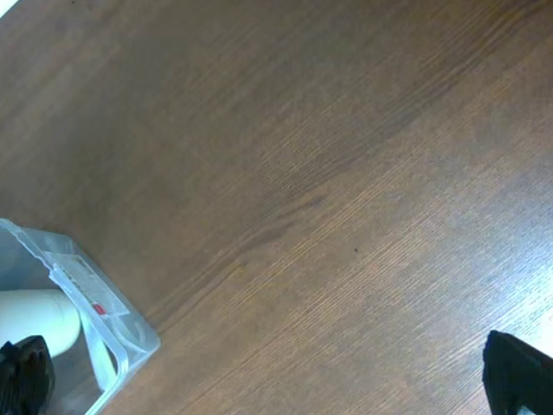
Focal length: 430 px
* **camera-to-container at (12,258) distance:** 42.3 cm.
* **the container at (12,258) L-R distance from jaws:** Left: 24.7 cm.
